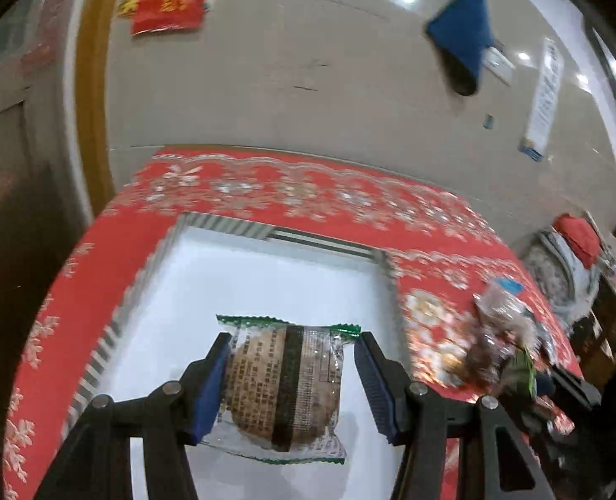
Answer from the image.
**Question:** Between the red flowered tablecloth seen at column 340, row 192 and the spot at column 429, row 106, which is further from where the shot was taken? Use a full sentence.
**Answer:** Looking at the spot at column 429, row 106 and the red flowered tablecloth seen at column 340, row 192, the one further back is the spot at column 429, row 106.

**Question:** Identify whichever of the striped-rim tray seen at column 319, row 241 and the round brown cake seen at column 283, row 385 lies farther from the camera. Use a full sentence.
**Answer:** Of the striped-rim tray seen at column 319, row 241 and the round brown cake seen at column 283, row 385, the camera is farther from the striped-rim tray.

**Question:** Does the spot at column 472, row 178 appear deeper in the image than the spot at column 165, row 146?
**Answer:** yes

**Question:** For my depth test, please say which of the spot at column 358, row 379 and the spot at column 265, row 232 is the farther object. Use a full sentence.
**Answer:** For the spot at column 358, row 379 versus the spot at column 265, row 232, the deeper object is the spot at column 265, row 232.

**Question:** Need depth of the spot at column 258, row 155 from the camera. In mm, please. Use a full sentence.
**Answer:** Along the camera's viewing axis, the spot at column 258, row 155 is 509 mm out.

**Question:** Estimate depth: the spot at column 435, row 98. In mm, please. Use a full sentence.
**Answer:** The camera is separated from the spot at column 435, row 98 by 528 mm.

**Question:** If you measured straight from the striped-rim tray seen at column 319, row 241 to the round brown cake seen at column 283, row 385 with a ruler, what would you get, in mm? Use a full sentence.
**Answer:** The striped-rim tray seen at column 319, row 241 and the round brown cake seen at column 283, row 385 are 189 mm apart.

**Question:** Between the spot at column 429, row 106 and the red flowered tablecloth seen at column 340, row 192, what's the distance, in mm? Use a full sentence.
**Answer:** The distance from the spot at column 429, row 106 to the red flowered tablecloth seen at column 340, row 192 is 394 mm.

